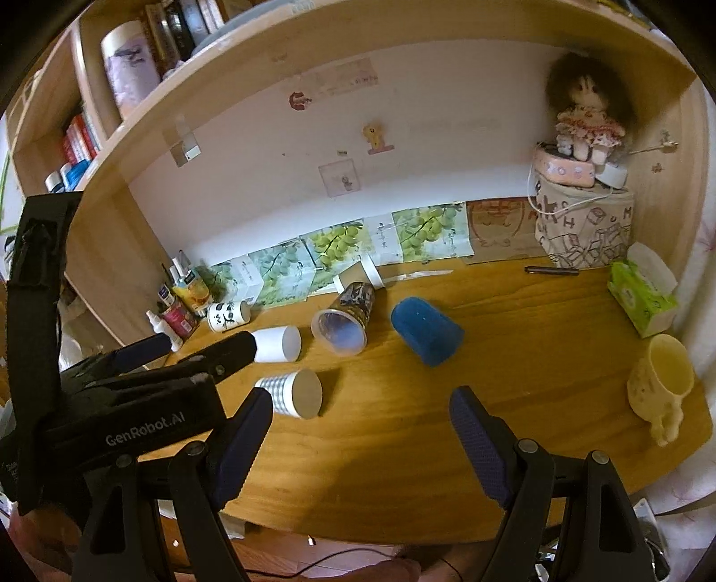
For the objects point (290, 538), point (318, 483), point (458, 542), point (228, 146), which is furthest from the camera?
point (290, 538)

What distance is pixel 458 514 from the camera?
0.750ft

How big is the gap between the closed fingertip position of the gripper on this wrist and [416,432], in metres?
0.228

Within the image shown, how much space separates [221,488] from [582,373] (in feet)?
1.357

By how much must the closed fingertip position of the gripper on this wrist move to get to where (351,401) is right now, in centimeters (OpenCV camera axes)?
(-1.6, 8.7, 24.8)

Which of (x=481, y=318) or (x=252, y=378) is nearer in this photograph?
(x=481, y=318)

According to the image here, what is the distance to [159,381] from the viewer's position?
84 mm

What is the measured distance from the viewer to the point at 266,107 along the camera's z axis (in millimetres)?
385

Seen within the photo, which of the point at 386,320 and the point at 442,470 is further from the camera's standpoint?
the point at 386,320

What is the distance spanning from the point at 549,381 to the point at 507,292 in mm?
185

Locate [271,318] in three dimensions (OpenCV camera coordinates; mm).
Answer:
(-195, 8, 572)

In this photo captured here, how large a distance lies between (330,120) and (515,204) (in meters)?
0.405

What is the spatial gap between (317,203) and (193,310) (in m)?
0.443

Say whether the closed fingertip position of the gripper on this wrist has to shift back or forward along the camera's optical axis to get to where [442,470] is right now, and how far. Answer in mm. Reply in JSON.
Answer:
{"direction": "forward", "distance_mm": 143}

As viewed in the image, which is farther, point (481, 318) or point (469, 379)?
point (481, 318)

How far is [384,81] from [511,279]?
424mm

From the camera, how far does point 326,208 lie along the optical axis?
1.771 feet

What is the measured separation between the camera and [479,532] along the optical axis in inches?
8.03

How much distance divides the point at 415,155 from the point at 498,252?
255mm

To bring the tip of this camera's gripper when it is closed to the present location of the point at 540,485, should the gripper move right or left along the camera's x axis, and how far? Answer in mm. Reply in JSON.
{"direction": "right", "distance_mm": 48}

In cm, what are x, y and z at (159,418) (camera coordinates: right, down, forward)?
(-7.3, 3.7, 7.4)

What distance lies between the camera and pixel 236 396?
0.441 metres

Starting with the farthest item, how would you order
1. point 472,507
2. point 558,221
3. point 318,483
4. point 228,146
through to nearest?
point 228,146, point 558,221, point 318,483, point 472,507

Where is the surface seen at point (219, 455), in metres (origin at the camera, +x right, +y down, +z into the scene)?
(-0.045, 0.044, 0.070)

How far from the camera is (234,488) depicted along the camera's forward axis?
0.229 ft

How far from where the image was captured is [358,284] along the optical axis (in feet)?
1.560

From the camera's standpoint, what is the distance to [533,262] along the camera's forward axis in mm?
464
